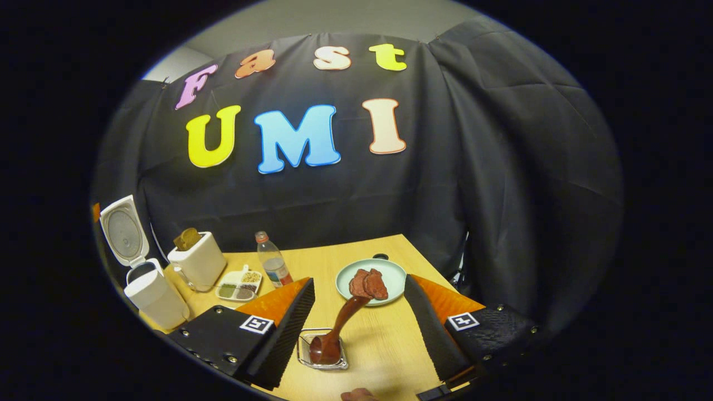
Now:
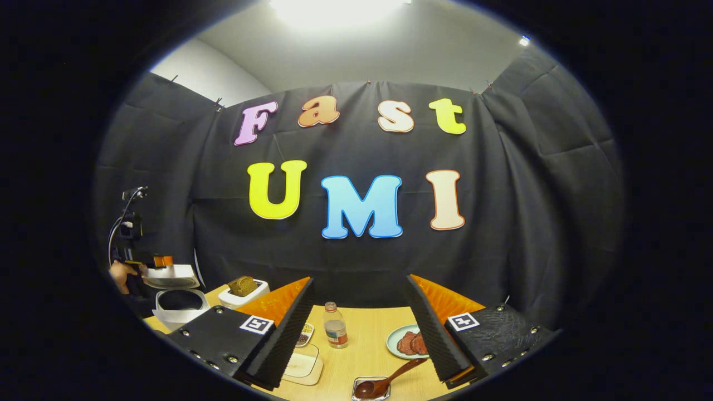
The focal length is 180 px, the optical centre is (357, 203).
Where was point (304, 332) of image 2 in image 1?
[253, 279]
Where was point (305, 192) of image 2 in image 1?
[240, 133]
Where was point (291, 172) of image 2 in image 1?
[226, 117]
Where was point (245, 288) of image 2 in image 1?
[189, 242]
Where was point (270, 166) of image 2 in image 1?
[207, 117]
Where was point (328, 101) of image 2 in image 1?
[266, 53]
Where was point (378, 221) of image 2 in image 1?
[314, 149]
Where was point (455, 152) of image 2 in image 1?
[394, 84]
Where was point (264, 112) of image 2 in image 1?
[204, 75]
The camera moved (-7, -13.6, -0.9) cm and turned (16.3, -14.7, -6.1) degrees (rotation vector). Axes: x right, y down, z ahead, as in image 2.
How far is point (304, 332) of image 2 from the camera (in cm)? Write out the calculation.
Match in image 1: (253, 279)
Lens distortion: too large to triangulate
Estimated depth ≈ 45.1 cm
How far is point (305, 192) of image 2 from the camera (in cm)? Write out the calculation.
Match in image 1: (240, 133)
Lens distortion: too large to triangulate
Estimated depth ≈ 82.5 cm
